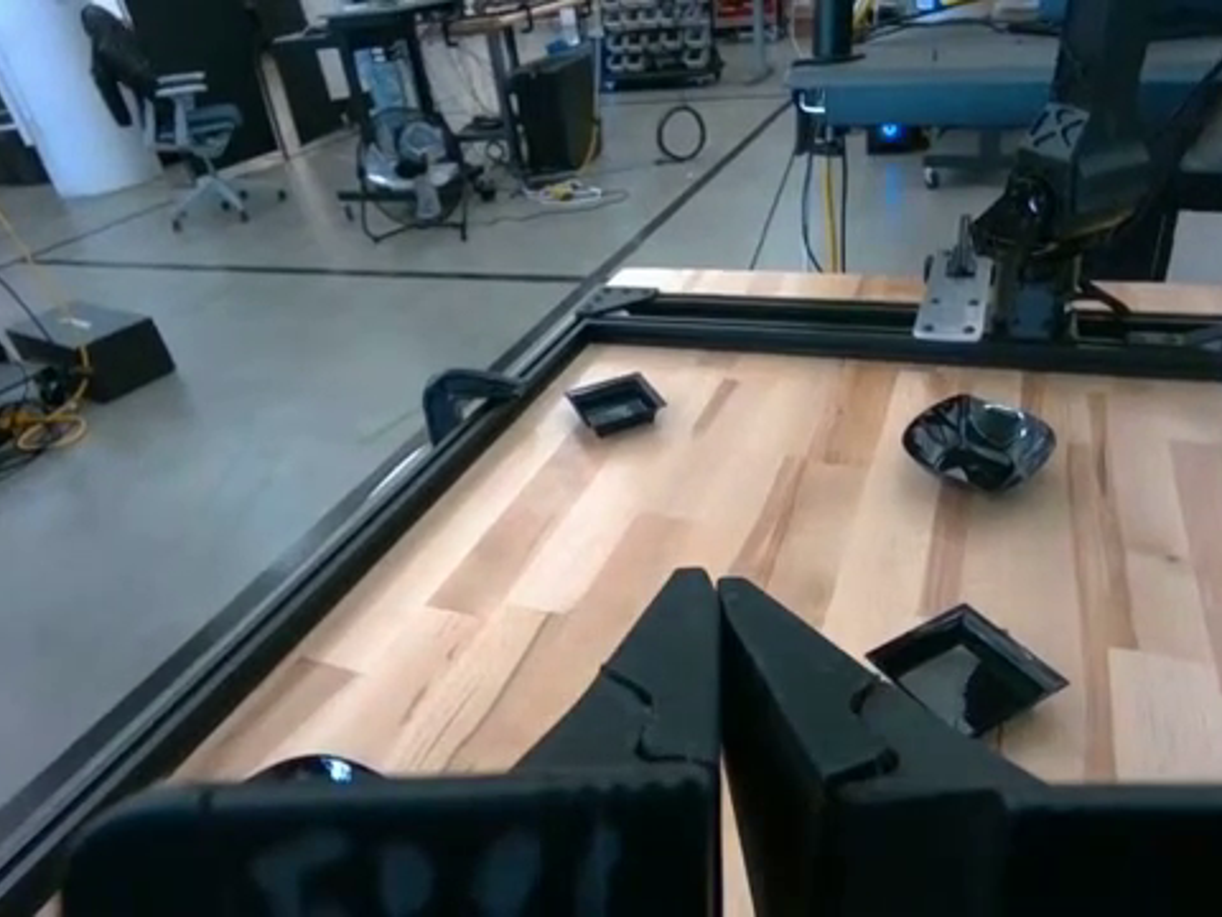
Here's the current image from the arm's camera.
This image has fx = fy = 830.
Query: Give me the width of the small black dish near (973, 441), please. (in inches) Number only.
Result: 3.2
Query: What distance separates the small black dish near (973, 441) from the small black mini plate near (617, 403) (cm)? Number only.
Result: 25.4
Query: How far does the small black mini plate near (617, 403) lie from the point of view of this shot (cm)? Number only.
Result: 62.2
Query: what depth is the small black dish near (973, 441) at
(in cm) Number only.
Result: 50.0
